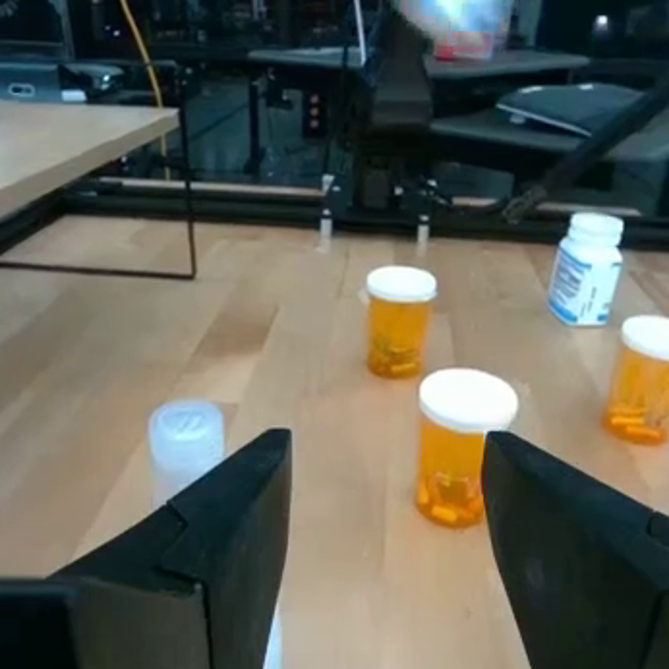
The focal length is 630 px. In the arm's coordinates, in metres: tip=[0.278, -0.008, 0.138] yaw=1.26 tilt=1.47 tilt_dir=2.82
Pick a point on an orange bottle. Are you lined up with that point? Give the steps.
Orange bottle: pixel (662, 341)
Where the gripper would land, going straight down: below the picture
Offset right in the picture ≈ 0.180 m
Offset up in the picture ≈ 0.229 m
Picture right, in the arm's axes = (cos(yaw), sin(yaw)) = (cos(1.26), sin(1.26)) = (0.306, 0.952)
Picture up, in the arm's axes = (-sin(yaw), cos(yaw)) = (-0.952, 0.306)
Move = offset right × picture right + offset up × picture up = 0.180 × (0.306, 0.952) + 0.229 × (-0.952, 0.306) = (-0.163, 0.241) m
Goal = tip + move = (0.278, -0.008) + (-0.163, 0.241) = (0.115, 0.233) m
Length of the move = √((-0.163)² + 0.241²) = 0.291 m
Lined up (within 0.02 m)? 0.291 ≥ 0.02, so no
